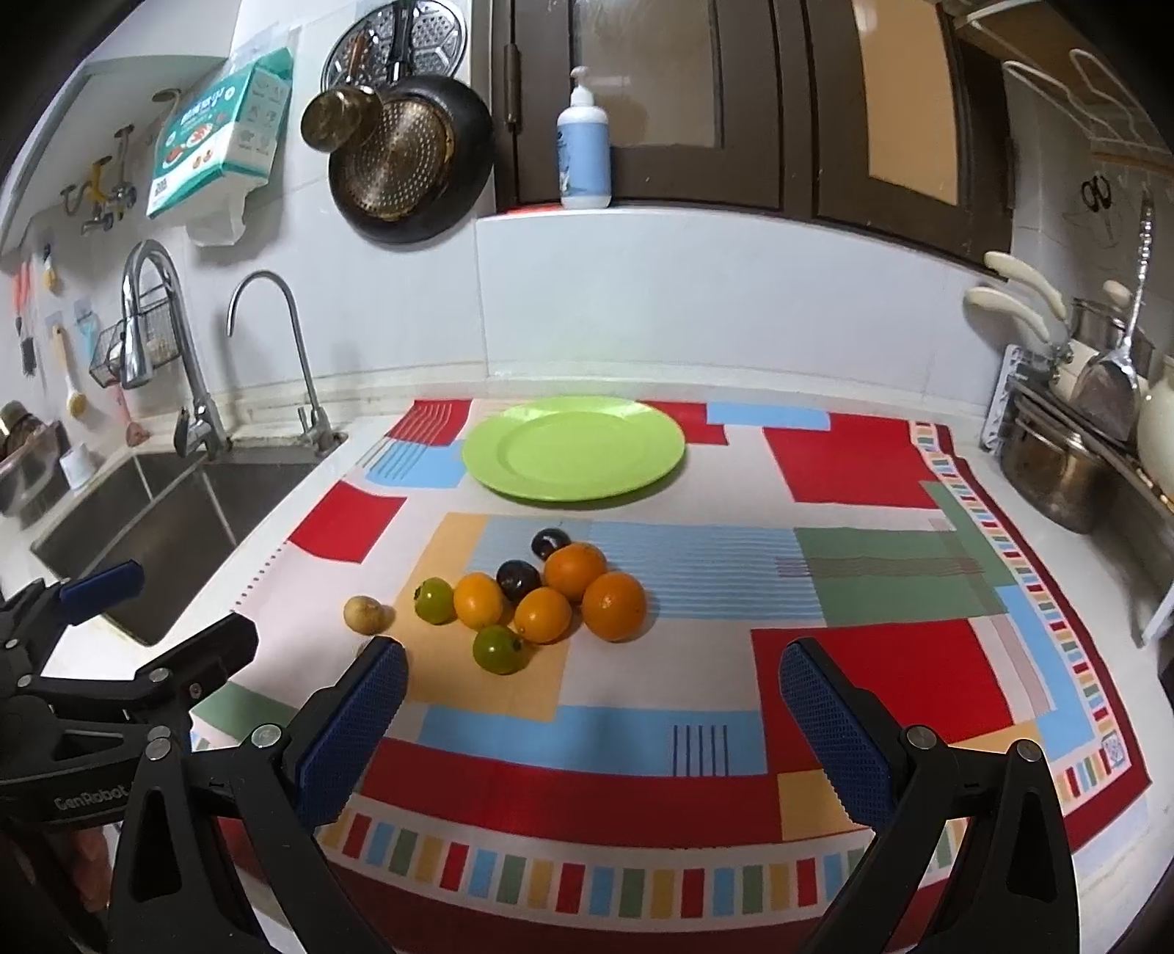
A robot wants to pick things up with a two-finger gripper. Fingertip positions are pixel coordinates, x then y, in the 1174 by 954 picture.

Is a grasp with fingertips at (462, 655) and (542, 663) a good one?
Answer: Yes

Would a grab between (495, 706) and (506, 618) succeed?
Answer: No

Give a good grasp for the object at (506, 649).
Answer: [[450, 659], [554, 656]]

